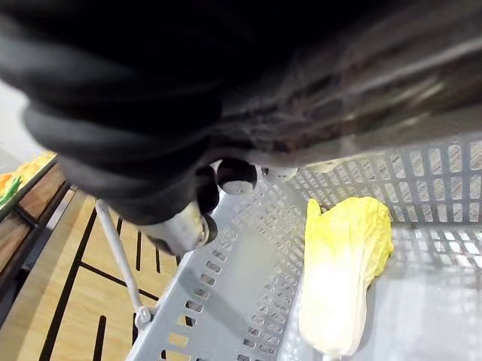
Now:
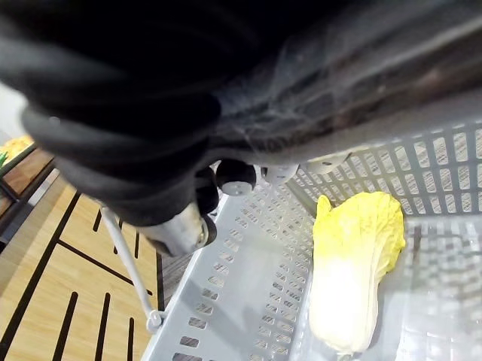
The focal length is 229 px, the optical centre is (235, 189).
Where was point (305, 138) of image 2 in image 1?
on the gripper
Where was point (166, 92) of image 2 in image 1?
on the gripper
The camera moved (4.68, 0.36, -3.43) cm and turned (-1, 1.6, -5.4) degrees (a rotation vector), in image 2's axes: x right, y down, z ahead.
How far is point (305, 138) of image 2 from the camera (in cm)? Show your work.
Same point in image 1: it moves with the camera, so can't triangulate
Estimated depth ≈ 6.4 cm
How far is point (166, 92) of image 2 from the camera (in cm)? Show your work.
Same point in image 1: it moves with the camera, so can't triangulate
Estimated depth ≈ 5.1 cm
